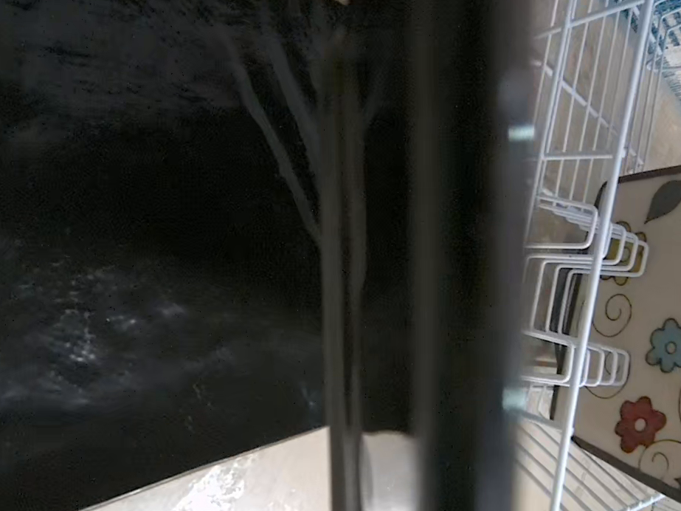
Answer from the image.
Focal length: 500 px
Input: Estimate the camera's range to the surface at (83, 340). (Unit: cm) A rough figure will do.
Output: 19 cm.
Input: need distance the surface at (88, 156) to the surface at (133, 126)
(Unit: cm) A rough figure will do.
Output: 2 cm.
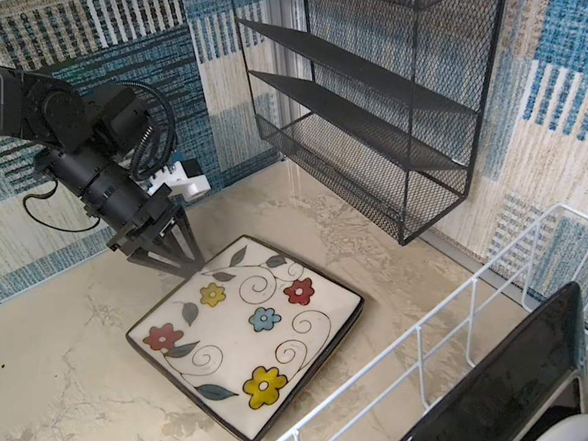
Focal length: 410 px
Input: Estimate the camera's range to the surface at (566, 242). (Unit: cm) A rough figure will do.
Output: 49 cm.
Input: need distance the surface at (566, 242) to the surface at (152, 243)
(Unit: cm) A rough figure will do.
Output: 49 cm.
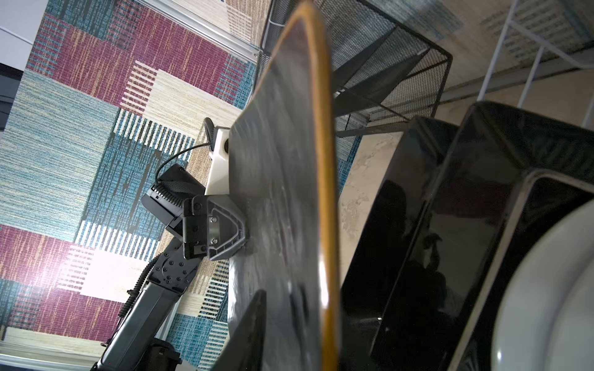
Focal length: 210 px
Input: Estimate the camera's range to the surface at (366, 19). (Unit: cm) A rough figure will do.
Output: 39 cm.
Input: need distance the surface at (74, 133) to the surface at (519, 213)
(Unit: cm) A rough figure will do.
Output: 90 cm.
